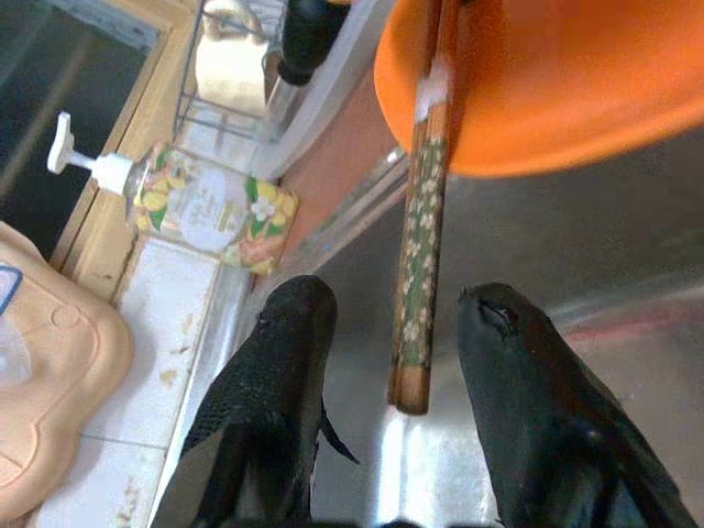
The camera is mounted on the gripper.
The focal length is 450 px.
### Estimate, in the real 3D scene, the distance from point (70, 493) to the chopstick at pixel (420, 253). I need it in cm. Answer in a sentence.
In the real scene, point (70, 493) and the chopstick at pixel (420, 253) are separated by 39.8 centimeters, point to point.

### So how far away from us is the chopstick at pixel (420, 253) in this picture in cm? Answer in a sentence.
The distance between the lens and the chopstick at pixel (420, 253) is 10.7 centimeters.

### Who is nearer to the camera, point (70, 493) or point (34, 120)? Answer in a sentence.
Out of point (70, 493) and point (34, 120), closest to the camera is point (70, 493).

